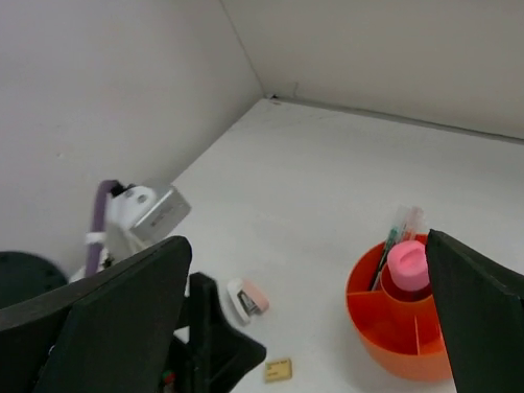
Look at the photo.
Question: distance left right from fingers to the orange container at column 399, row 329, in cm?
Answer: 9 right

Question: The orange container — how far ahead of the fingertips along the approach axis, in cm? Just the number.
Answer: 9

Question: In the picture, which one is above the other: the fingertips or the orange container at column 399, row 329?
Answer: the fingertips

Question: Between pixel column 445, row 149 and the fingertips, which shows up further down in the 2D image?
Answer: the fingertips

